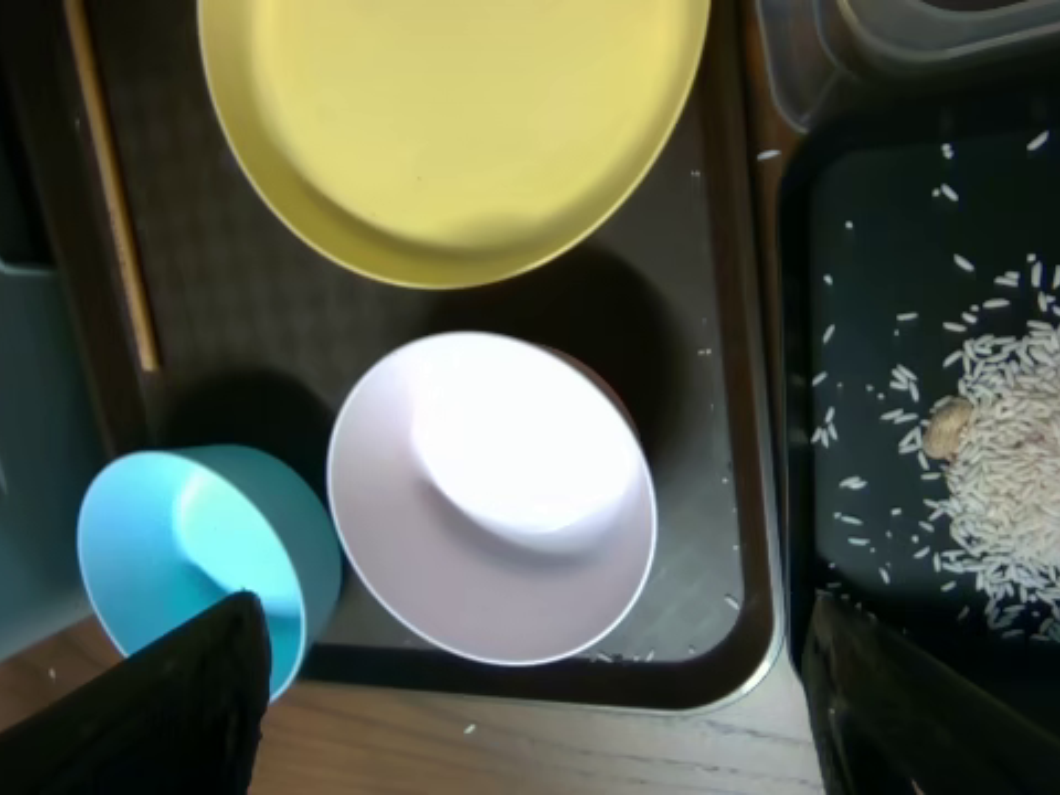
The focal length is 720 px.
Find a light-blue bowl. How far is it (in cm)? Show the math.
Pixel: (204, 520)
Endpoints: (80, 518), (336, 596)
Size in the image = √((336 - 80)² + (596 - 518)²) = 268 px
True size ≈ 11.9 cm
Distance = focal length × true size / size in the image = 720 × 11.9 / 268 = 32.0 cm
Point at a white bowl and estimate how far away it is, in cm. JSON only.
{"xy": [493, 504], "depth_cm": 29.2}
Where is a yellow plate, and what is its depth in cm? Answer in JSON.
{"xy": [449, 124], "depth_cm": 26.1}
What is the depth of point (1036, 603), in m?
0.237
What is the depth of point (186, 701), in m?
0.076
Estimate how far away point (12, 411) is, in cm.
31.4
